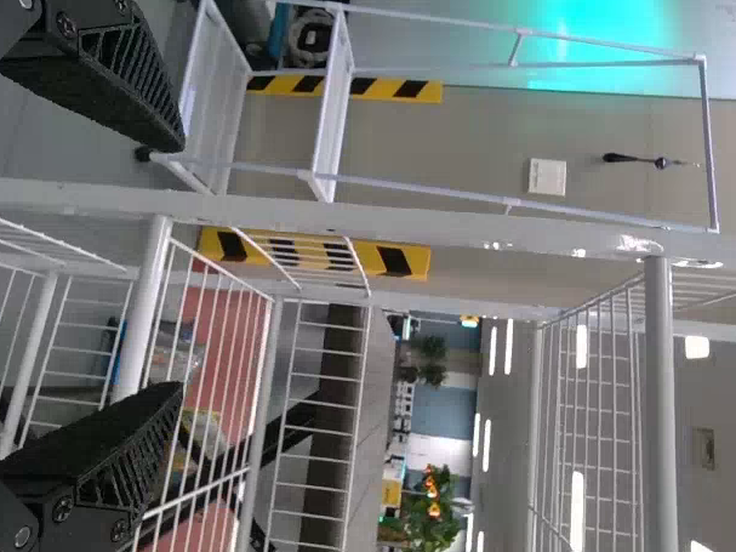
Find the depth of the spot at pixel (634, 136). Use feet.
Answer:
5.1 ft
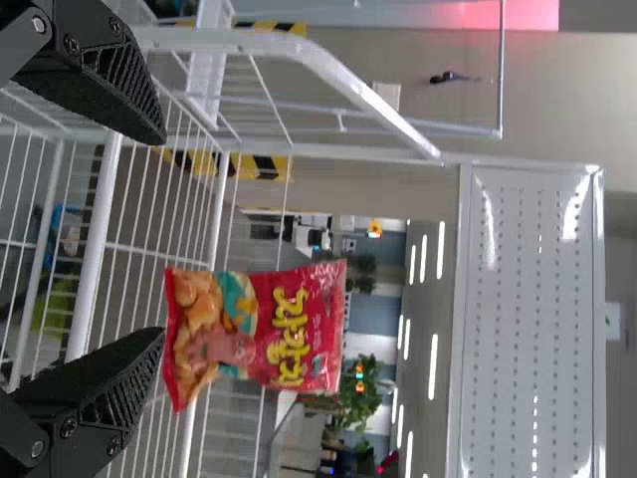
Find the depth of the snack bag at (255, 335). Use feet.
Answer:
1.5 ft
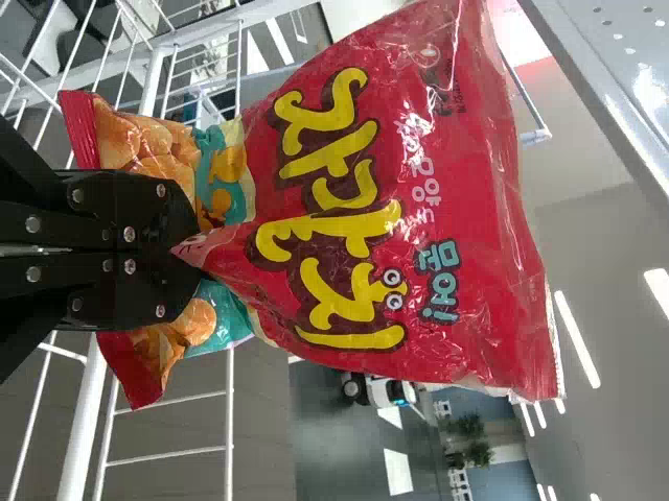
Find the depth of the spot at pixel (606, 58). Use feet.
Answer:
0.9 ft
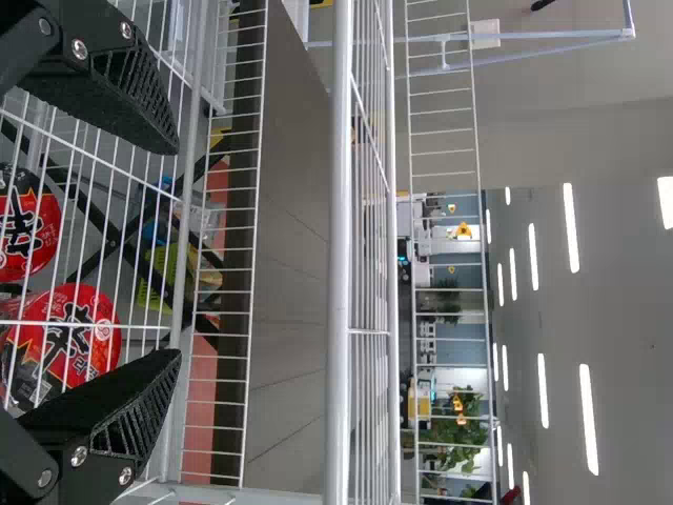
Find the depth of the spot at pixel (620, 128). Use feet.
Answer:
5.1 ft
